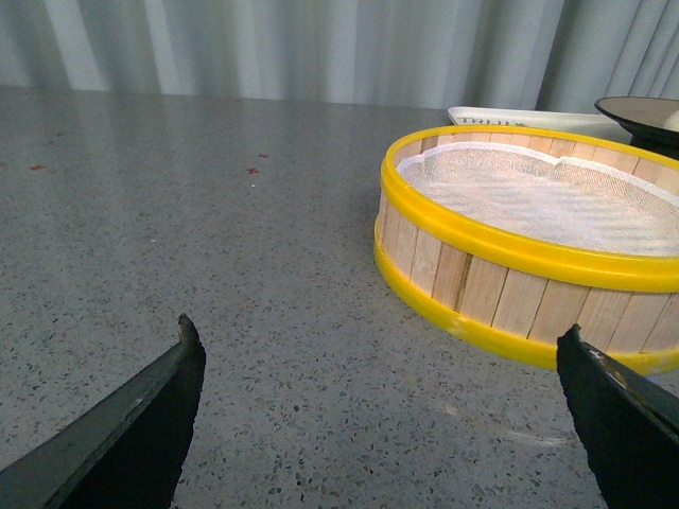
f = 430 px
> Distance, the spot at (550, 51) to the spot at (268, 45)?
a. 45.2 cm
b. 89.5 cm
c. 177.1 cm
a.
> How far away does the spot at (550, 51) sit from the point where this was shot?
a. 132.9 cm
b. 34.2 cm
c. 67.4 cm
c.
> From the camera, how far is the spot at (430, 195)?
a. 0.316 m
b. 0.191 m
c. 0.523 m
a.
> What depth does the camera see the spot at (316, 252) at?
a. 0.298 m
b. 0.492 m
a.
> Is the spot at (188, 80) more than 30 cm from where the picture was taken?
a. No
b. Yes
b.
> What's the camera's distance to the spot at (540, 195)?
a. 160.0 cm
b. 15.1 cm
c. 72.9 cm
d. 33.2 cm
d.
